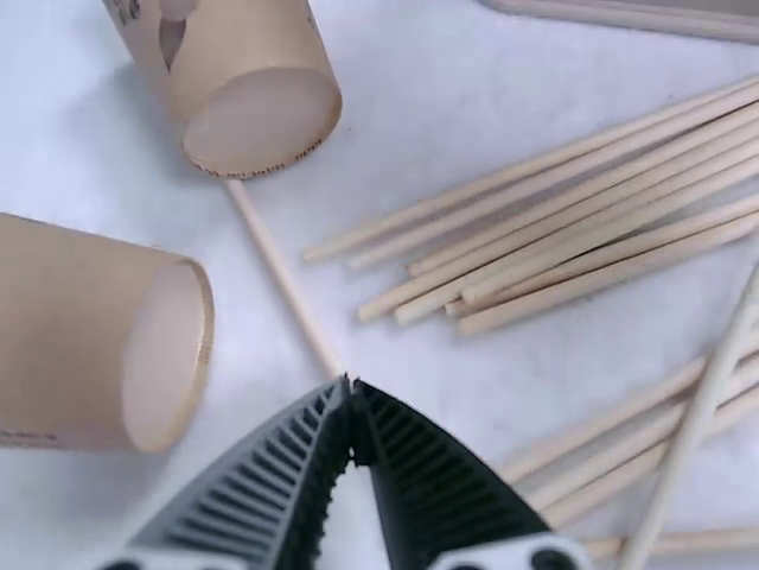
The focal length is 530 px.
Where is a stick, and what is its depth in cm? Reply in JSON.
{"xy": [720, 367], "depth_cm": 14.7}
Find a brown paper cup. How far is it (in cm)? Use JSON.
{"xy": [107, 320], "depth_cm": 11.9}
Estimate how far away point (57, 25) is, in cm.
23.8
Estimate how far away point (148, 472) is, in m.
0.16
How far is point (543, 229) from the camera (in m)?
0.17
